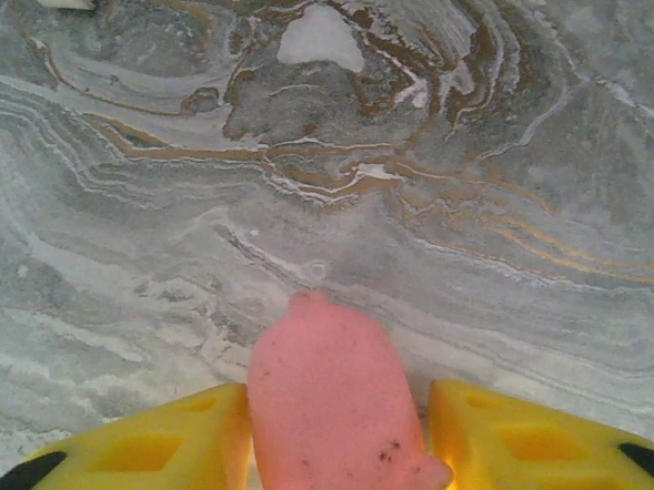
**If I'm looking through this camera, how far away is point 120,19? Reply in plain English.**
The range from the camera to point 120,19 is 0.109 metres.

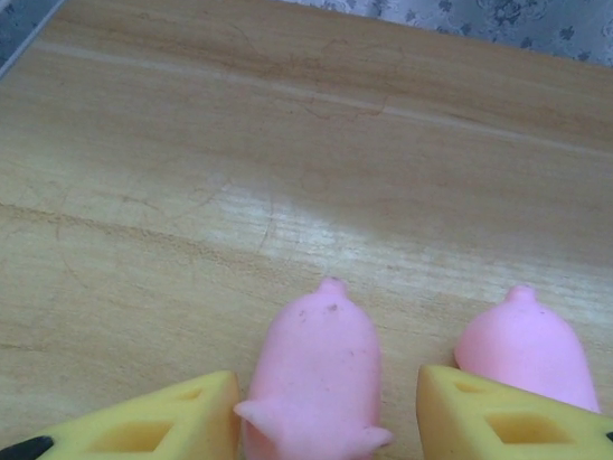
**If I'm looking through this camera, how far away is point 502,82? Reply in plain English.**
The range from the camera to point 502,82 is 0.175 metres.

